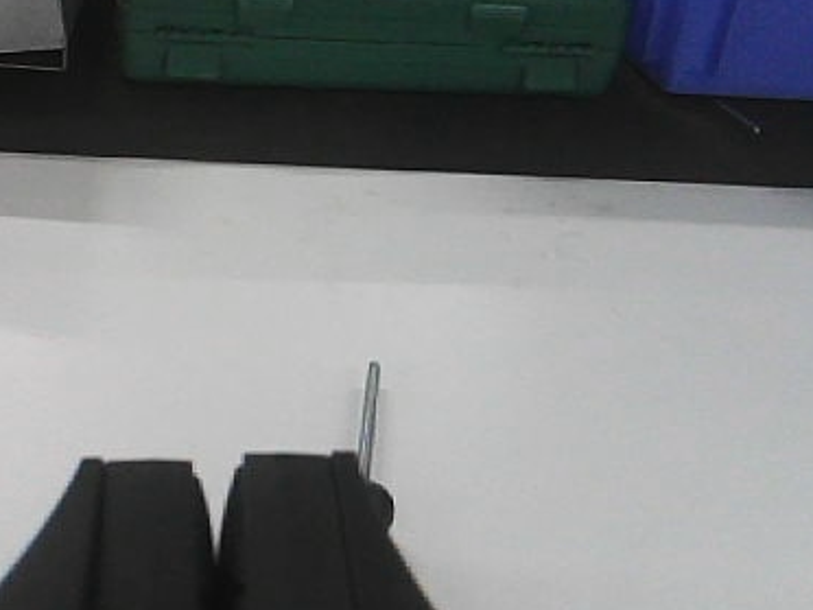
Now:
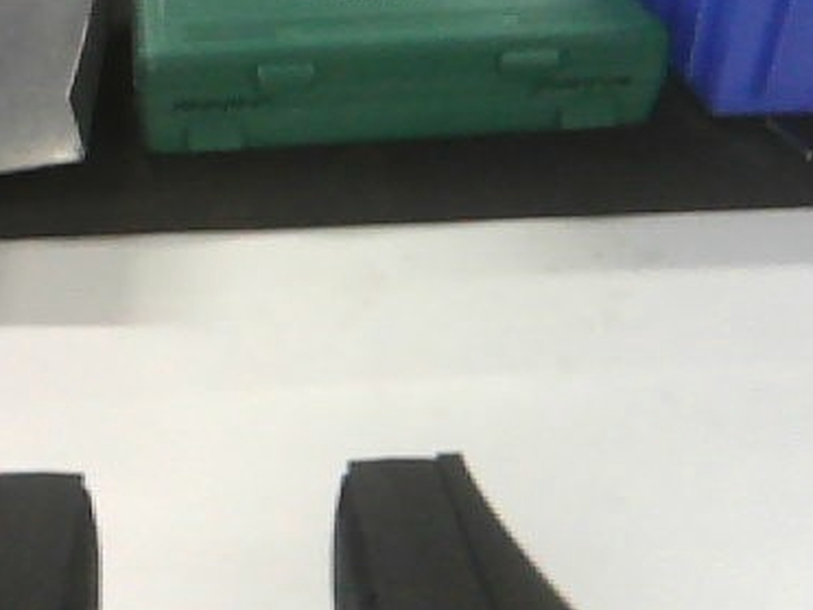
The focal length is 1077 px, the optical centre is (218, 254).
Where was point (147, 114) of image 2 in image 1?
[128, 36]
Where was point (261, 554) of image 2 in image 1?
[211, 402]
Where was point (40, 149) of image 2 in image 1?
[22, 39]
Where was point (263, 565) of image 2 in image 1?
[213, 410]
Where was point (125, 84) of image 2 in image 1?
[108, 17]
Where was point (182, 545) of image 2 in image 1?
[134, 390]
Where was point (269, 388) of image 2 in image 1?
[229, 277]
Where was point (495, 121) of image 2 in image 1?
[462, 75]
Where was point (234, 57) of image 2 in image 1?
out of view
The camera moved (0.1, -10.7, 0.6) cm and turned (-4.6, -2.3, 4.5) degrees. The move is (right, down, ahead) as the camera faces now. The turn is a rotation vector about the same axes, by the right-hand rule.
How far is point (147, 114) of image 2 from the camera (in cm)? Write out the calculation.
Match in image 1: (128, 36)
Lens distortion: small
With the camera's turn undone = (128, 36) rotated by (4.6, 2.3, -4.5) degrees = (150, -49)
Disparity in y = -49 − 114 = -163 px
Pixels from centre = -49 − 254 = -303 px
Depth = (focal length × move down − pixels from centre × move ahead) ÷ disparity = (1077 × (-10.7) − (-303) × 0.6) ÷ (-163) = (-11523.9 − (-181.8)) ÷ (-163) = -11342.1 ÷ (-163) = 69.6 cm
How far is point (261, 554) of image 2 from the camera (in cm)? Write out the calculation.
Match in image 1: (211, 402)
Lens distortion: small
With the camera's turn undone = (211, 402) rotated by (4.6, 2.3, -4.5) degrees = (262, 313)
Disparity in y = 313 − 554 = -241 px
Pixels from centre = 313 − 254 = 59 px
Depth = (focal length × move down − pixels from centre × move ahead) ÷ disparity = (1077 × (-10.7) − 59 × 0.6) ÷ (-241) = (-11523.9 − 35.4) ÷ (-241) = -11559.3 ÷ (-241) = 48.0 cm
